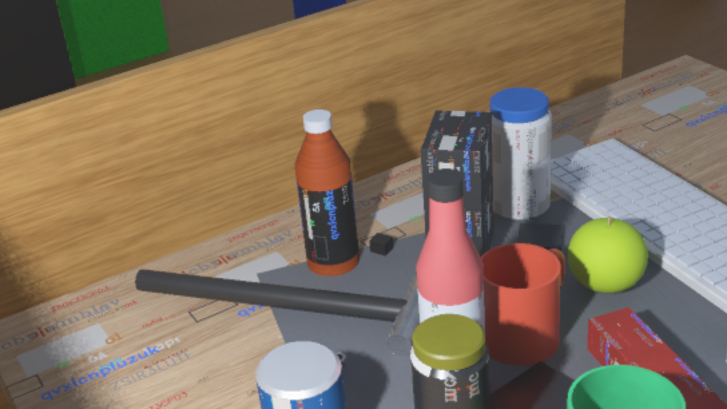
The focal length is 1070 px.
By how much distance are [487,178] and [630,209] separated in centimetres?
19.6

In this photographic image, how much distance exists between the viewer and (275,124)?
1.455m

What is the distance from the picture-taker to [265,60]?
1.403 metres

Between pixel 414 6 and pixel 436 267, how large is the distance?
64.5cm

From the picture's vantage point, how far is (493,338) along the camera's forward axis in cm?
105.4

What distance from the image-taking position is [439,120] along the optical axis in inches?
45.86

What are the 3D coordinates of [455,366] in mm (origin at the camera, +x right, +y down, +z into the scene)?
(73, 129, 856)

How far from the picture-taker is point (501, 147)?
122.9cm

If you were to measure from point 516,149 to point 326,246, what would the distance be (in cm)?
24.4

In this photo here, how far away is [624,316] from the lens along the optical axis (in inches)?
41.31

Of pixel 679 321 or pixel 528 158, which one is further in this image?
pixel 528 158

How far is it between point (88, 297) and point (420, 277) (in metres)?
0.444

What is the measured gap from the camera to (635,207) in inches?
49.27

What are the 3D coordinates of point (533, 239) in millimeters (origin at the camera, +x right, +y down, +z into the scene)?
(194, 40, 1227)

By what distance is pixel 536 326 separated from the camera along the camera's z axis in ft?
3.393
